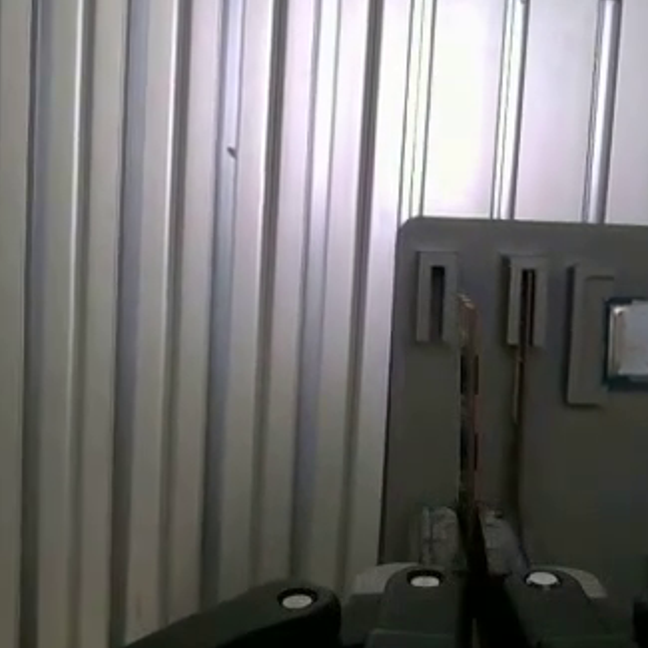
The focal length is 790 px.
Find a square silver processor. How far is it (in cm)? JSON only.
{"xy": [643, 327], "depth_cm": 32.0}
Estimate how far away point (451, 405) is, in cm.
33.2
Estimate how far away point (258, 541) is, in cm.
34.7
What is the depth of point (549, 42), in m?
0.330
